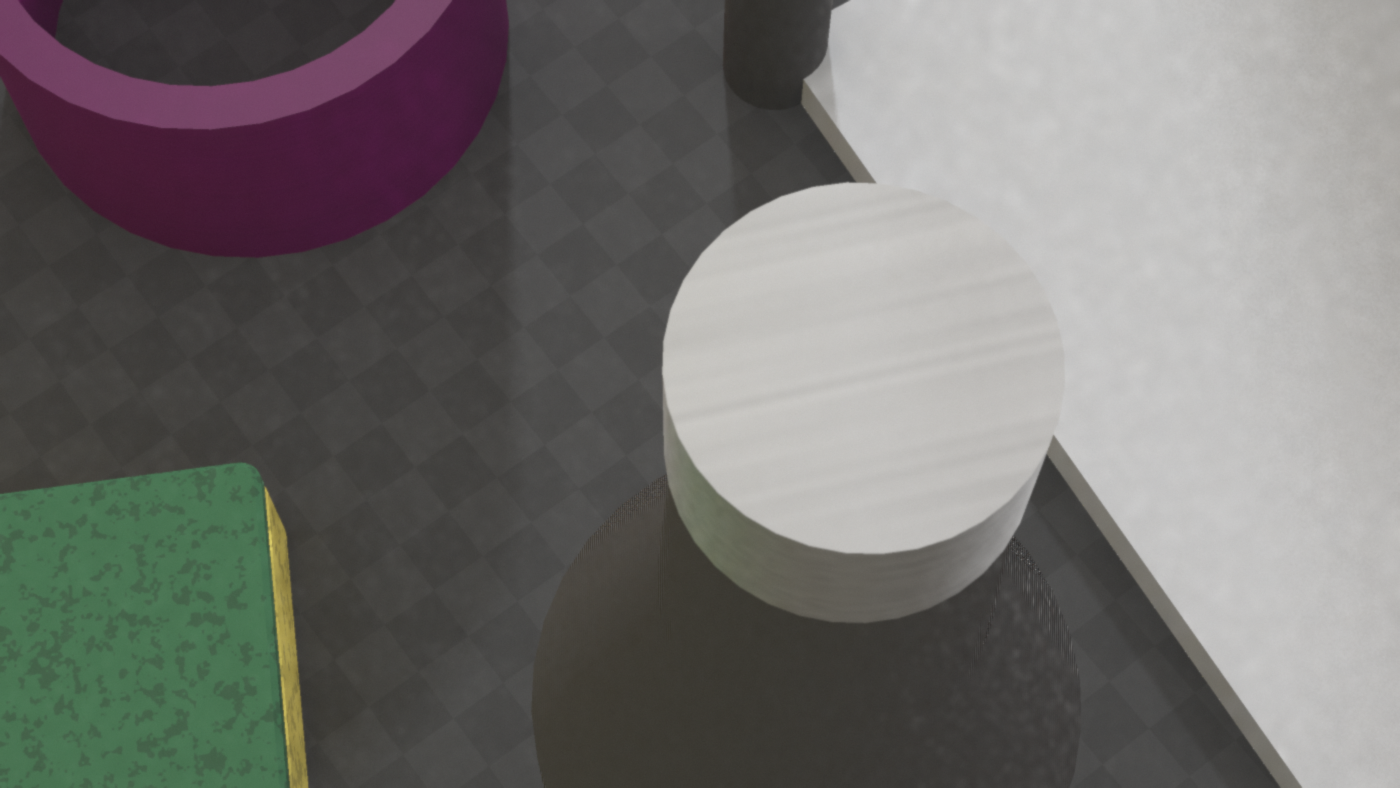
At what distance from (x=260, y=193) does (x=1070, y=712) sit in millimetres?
205

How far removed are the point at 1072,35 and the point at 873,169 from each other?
46 millimetres

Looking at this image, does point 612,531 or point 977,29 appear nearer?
point 612,531

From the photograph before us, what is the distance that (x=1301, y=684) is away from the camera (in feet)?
1.330

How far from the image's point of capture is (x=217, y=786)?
0.377 metres

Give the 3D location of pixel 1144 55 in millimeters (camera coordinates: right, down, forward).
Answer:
(80, -61, 450)

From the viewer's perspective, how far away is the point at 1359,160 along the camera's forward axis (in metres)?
0.442

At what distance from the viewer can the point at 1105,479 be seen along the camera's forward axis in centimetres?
41.9

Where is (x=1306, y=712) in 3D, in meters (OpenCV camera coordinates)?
(0.098, 0.052, 0.404)

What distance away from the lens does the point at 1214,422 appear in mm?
423

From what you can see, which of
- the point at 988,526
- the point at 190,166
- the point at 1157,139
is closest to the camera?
the point at 988,526

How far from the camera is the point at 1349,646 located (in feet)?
1.338

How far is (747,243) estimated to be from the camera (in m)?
0.189

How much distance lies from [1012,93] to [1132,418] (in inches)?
2.56

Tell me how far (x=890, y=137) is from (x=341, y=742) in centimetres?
14.3

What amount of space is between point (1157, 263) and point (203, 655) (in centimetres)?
17.6

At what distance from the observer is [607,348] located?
1.434 feet

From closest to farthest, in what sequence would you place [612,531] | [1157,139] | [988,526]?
[988,526], [612,531], [1157,139]

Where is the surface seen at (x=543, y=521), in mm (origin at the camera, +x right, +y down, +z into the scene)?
(-27, 22, 425)

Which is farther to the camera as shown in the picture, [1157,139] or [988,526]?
[1157,139]

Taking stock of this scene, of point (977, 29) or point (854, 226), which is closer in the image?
point (854, 226)

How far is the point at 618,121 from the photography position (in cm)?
45.4

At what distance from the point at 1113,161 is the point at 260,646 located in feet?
0.564
